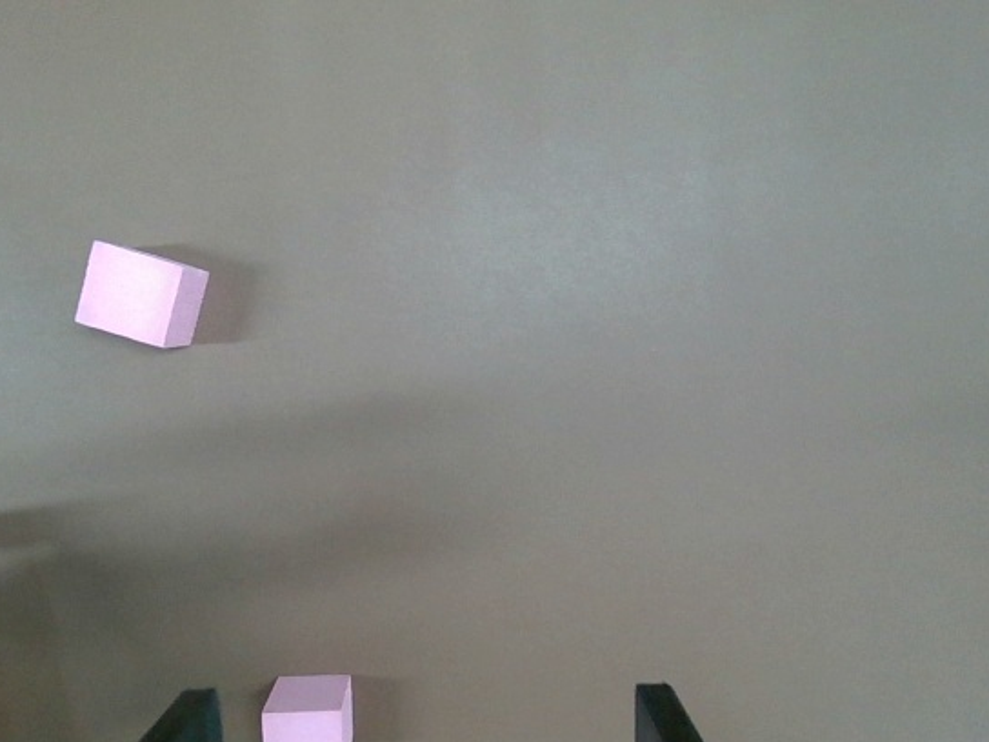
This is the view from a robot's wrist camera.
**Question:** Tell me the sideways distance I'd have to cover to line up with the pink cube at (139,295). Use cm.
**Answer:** left 22.1

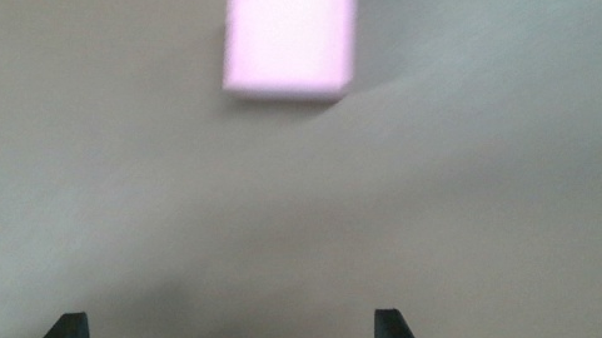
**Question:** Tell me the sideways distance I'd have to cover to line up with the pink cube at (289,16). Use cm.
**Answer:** right 2.4

